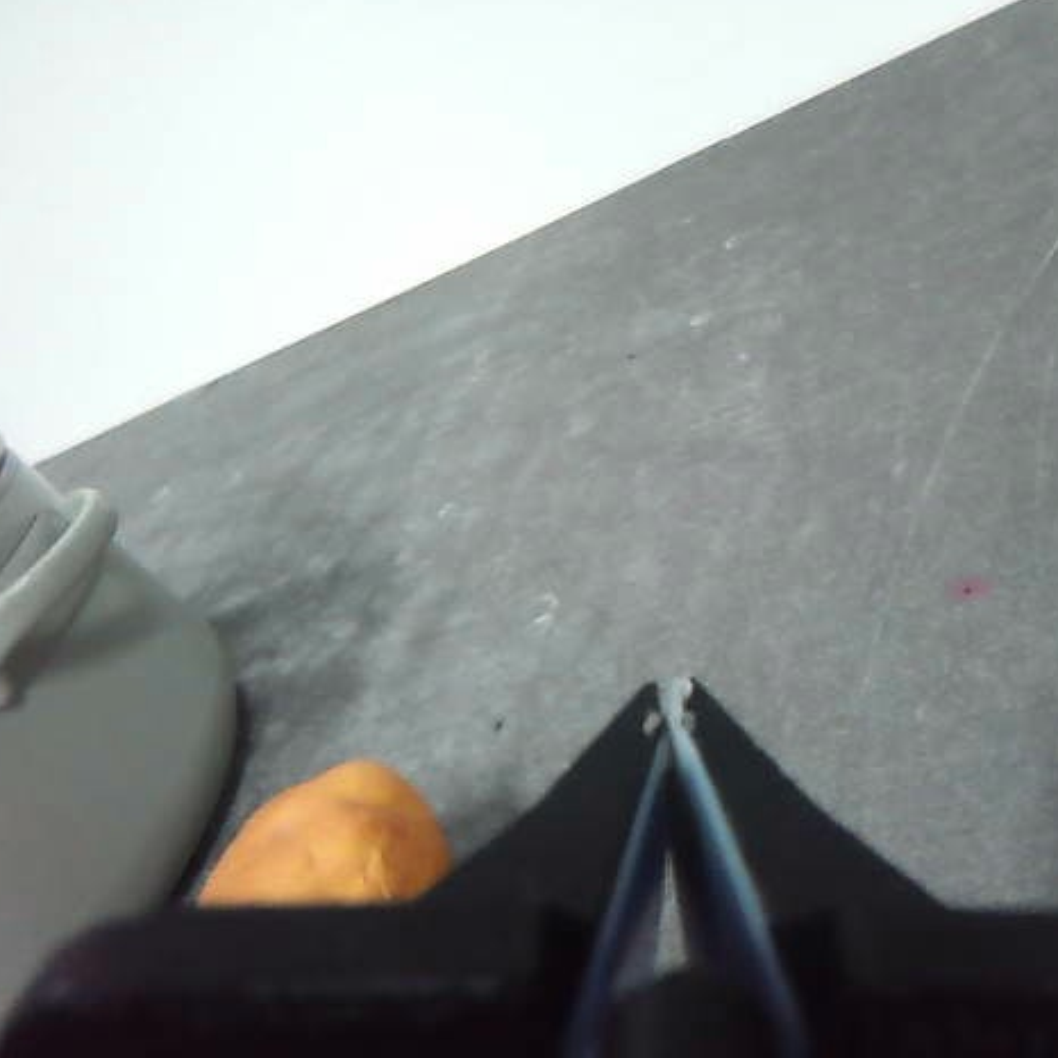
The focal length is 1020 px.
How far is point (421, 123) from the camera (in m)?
0.740
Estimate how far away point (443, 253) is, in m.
0.801
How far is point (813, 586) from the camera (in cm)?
32.1
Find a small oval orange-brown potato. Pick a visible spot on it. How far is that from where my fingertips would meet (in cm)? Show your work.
Where the fingertips would meet: at (671, 707), depth ~ 13.4 cm
Small oval orange-brown potato: at (332, 843), depth ~ 22.6 cm
Ahead = object depth - fingertip depth = 22.6 - 13.4 = 9.2 cm
Right of the fingertips ~ -7.4 cm
Down from the fingertips ~ 4.7 cm
Total distance = sqrt(ahead**2 + right**2 + down**2) = sqrt(9.2**2 + (-7.4)**2 + 4.7**2) = 12.7 cm
